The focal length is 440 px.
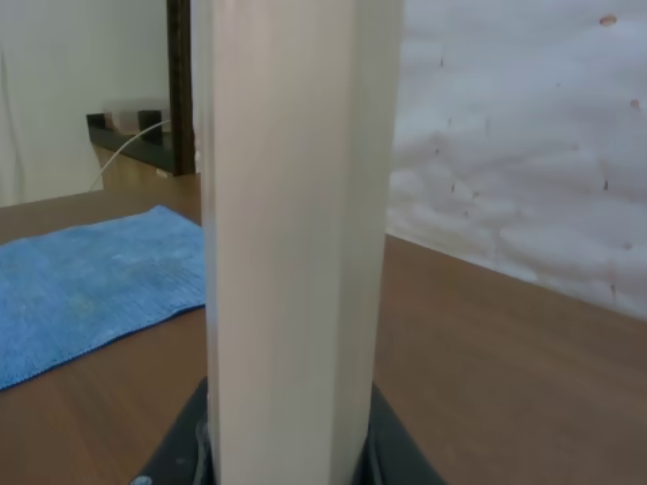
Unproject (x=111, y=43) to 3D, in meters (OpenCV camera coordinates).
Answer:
(-0.725, -0.680, 1.443)

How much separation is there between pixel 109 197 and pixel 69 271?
0.292m

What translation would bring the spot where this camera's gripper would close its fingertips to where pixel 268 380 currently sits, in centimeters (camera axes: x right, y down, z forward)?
(0.2, -1.3, -4.1)

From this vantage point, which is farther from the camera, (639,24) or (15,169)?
(15,169)

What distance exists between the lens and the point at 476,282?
480 mm

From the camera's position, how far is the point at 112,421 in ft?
0.909

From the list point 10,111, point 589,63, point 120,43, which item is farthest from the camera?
point 120,43

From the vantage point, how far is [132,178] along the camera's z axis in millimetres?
1314

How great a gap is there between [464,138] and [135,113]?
1150 mm

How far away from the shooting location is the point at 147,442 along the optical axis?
10.36 inches

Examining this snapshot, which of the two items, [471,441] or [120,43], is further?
[120,43]

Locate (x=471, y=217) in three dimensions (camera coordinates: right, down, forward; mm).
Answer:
(166, -28, 519)

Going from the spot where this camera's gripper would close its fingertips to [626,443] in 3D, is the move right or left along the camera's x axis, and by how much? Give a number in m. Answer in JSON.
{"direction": "right", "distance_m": 0.194}

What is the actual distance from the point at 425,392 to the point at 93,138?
1.509 m

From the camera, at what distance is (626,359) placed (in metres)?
0.367

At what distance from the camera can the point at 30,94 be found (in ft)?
4.304

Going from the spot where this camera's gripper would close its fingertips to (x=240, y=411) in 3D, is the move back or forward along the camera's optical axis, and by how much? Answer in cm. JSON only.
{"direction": "back", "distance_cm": 3.9}

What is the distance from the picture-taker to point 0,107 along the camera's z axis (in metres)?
1.263

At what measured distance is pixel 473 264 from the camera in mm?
519

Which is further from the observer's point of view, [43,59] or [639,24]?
[43,59]

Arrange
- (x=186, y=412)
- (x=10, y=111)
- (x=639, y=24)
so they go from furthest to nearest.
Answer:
(x=10, y=111) > (x=639, y=24) > (x=186, y=412)

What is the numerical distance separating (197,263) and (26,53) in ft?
4.108

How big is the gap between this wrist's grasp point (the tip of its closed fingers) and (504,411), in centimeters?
25.9

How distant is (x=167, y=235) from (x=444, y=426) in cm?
41.8

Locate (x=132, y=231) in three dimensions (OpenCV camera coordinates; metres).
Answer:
(-0.261, -0.016, 0.582)

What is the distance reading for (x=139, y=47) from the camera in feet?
4.961

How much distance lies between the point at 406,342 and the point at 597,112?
0.877 ft
